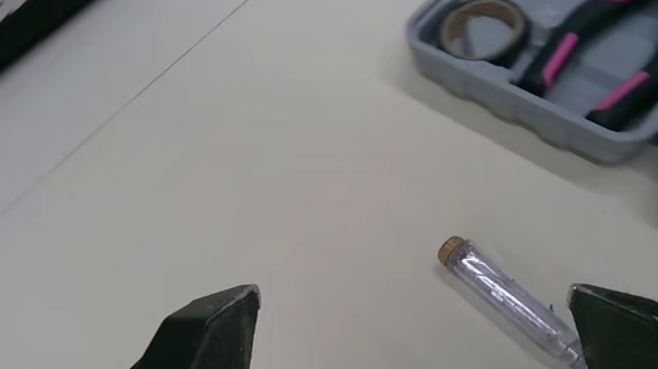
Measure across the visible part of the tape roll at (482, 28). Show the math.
Physical span ≈ 4.1 cm
Edge pixels: (442, 21), (527, 36)
Apparent span = √((527 − 442)² + (36 − 21)²) = 86 px
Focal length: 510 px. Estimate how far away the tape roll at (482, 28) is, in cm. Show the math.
Distance = focal length × physical span / apparent span = 510 × 4.1 / 86 = 24.3 cm
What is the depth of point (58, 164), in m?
0.291
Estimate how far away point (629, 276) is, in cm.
18.5
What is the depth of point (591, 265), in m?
0.191
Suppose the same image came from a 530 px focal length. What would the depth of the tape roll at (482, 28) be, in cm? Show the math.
Distance = focal length × physical span / apparent span = 530 × 4.1 / 86 = 25.3 cm
